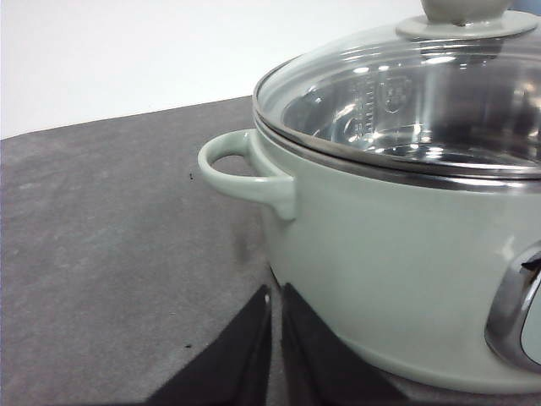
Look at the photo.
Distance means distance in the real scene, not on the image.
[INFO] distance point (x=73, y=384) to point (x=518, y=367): 0.252 m
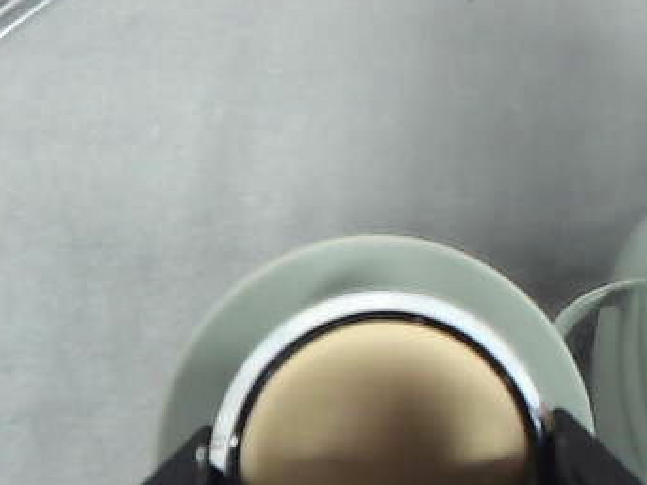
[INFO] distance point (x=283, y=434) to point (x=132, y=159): 0.394 m
